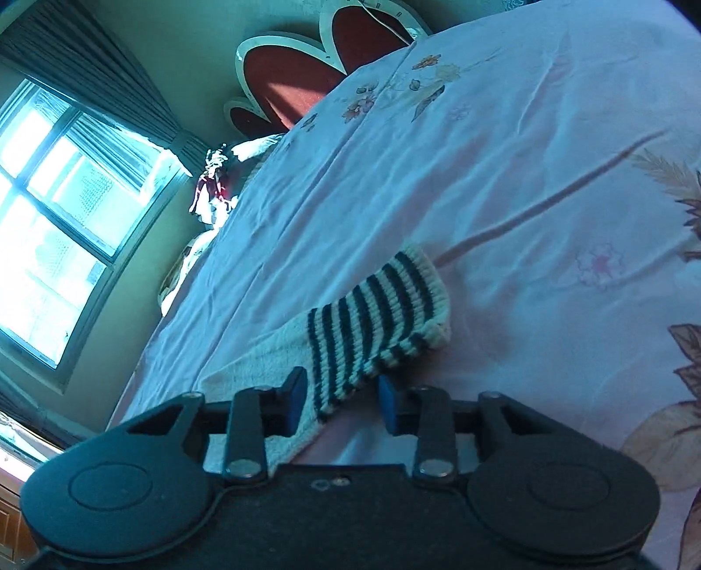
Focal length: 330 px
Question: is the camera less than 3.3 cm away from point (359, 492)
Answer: nope

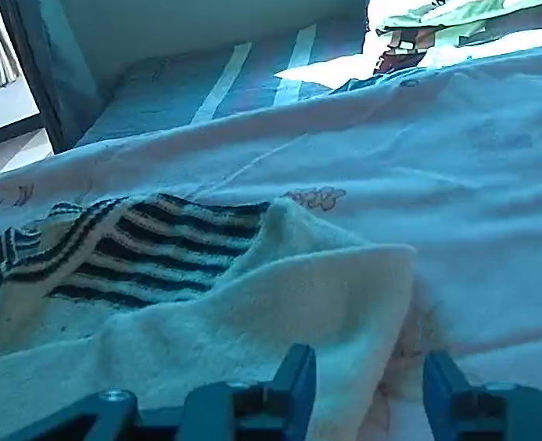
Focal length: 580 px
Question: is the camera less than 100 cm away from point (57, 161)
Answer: yep

